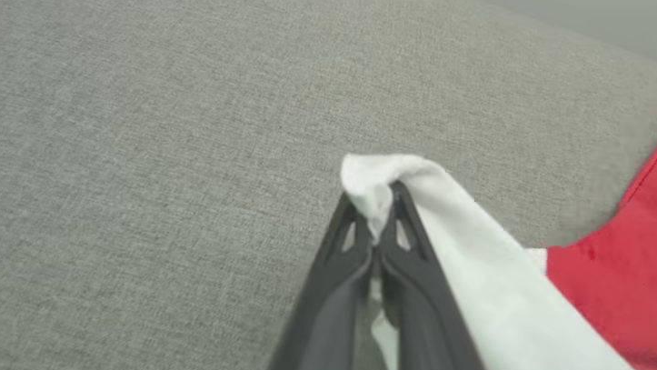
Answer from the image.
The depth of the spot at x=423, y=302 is 2.9 inches.
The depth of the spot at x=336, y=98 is 8.9 inches.
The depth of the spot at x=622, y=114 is 10.8 inches.
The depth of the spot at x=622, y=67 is 13.0 inches.
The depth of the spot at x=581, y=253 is 7.4 inches.
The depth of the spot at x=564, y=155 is 9.1 inches.
